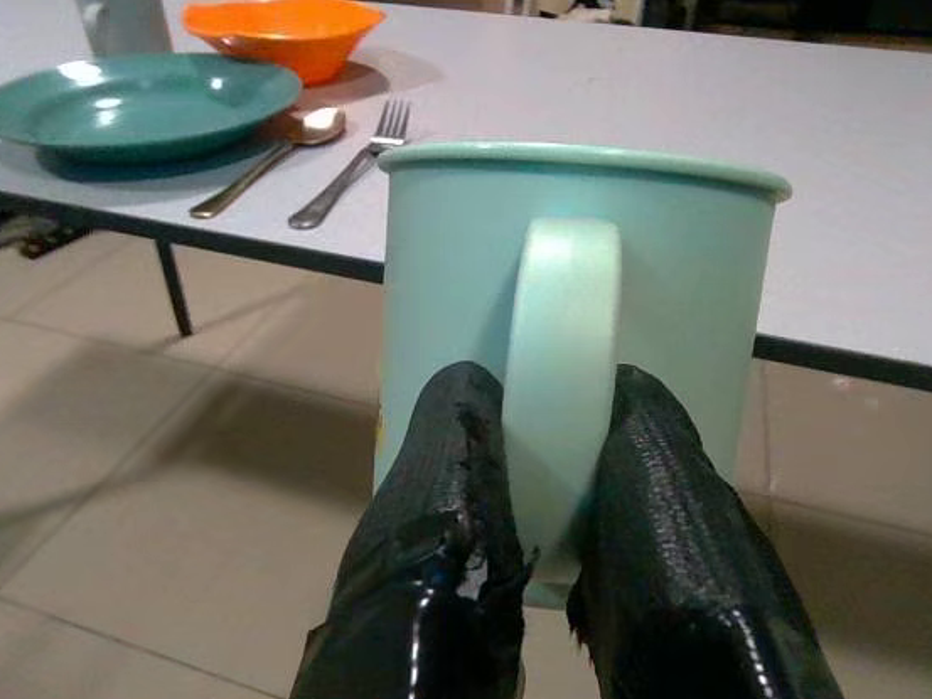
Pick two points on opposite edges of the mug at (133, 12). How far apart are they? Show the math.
Physical size ≈ 7.1 cm
Edge pixels: (82, 16), (162, 10)
Size in pixels = √((162 − 82)² + (16 − 10)²) = 80 px
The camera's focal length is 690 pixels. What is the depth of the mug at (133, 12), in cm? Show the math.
Depth = focal length × physical size ÷ size in pixels = 690 × 7.1 ÷ 80 = 61.2 cm
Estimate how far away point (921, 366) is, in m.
0.32
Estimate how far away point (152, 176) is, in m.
0.47
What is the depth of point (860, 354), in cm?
32.8
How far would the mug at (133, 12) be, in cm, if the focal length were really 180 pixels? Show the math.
Depth = focal length × physical size ÷ size in pixels = 180 × 7.1 ÷ 80 = 16.0 cm
